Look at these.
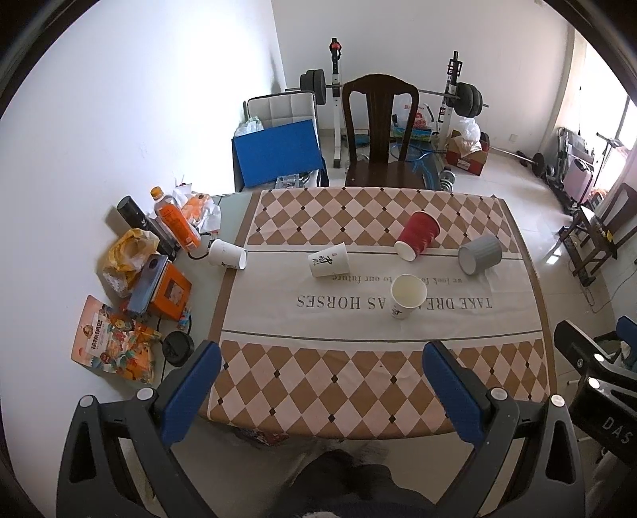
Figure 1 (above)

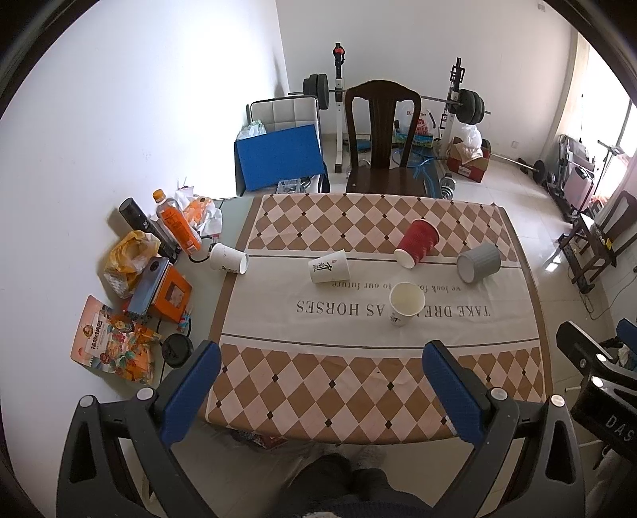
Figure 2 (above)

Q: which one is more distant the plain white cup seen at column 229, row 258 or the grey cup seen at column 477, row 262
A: The plain white cup.
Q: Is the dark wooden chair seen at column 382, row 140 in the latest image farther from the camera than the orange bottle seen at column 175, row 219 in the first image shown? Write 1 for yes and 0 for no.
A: 1
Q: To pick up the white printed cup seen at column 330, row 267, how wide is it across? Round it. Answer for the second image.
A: 9 centimetres.
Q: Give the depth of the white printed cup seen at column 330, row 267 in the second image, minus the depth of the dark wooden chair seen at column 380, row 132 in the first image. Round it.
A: -62 centimetres.
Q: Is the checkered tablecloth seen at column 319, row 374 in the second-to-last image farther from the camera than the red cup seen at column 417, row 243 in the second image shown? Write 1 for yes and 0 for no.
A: 0
